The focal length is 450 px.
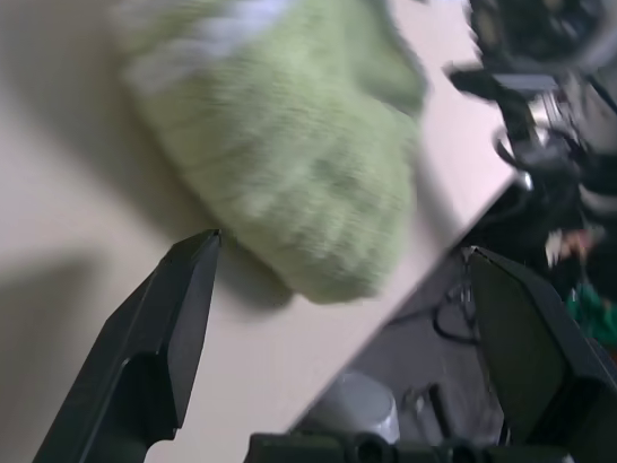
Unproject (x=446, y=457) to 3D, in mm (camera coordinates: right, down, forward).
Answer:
(19, 31, 61)

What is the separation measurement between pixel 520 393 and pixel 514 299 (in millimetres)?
20

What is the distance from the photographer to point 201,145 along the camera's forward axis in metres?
0.14

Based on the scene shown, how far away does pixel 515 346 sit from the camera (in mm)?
98

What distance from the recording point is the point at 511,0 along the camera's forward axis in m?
0.25

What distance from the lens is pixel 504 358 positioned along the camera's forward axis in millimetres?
104

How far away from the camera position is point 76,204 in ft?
0.44

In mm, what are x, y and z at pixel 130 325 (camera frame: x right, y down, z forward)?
(-34, 18, 85)

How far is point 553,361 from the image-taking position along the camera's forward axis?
0.271 feet

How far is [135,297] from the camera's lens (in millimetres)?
93

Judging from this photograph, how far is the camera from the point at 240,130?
141mm

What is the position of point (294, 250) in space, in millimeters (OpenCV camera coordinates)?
(-5, 7, 164)

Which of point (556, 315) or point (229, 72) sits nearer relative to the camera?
point (556, 315)

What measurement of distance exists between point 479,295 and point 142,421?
8.8cm

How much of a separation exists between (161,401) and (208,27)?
0.339 feet

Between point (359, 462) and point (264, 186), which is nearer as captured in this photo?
point (359, 462)

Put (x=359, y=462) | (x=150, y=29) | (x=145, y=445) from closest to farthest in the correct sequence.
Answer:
(x=359, y=462) < (x=145, y=445) < (x=150, y=29)

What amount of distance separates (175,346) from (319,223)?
3.34 inches

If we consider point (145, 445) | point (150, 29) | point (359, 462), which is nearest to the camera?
point (359, 462)

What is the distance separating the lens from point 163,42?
132mm

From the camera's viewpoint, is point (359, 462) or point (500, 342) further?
point (500, 342)

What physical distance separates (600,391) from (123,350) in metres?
0.08
